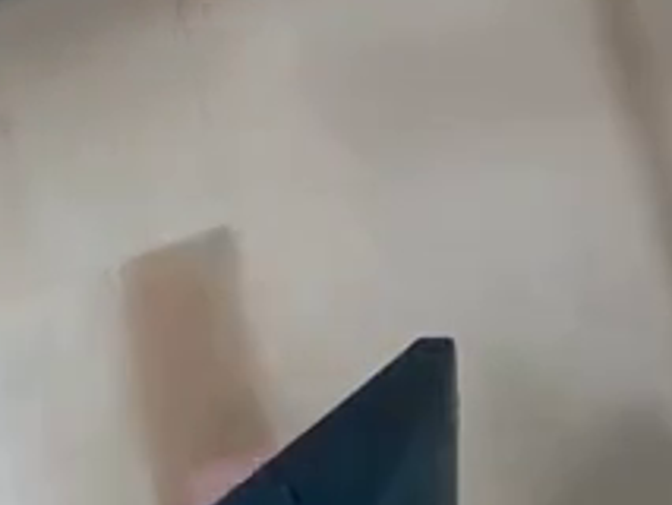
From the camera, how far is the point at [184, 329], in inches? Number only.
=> 5.5
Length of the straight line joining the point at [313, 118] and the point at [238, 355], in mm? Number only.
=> 33
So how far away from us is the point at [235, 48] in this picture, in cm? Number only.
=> 14.2
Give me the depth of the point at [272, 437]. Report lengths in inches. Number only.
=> 5.3
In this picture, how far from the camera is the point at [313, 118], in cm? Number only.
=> 13.7
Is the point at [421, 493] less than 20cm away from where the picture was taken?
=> yes
